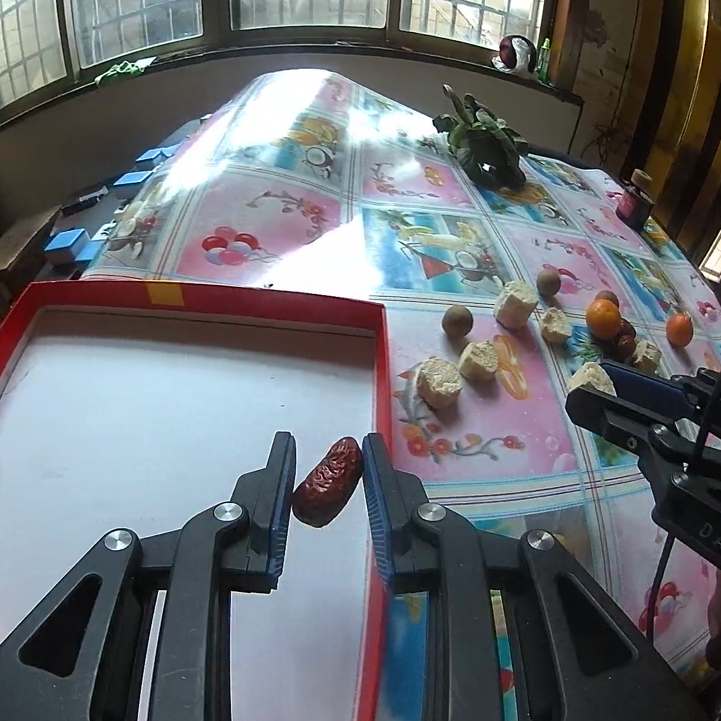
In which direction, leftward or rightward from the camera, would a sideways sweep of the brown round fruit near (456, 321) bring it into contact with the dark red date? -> leftward
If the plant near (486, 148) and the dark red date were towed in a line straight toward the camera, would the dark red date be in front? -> yes
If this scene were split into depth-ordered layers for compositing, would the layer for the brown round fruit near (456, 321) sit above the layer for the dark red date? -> no
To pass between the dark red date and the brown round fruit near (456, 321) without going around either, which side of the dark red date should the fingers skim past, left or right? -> right
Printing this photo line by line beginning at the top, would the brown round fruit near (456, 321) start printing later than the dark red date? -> no
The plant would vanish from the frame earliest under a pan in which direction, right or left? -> left
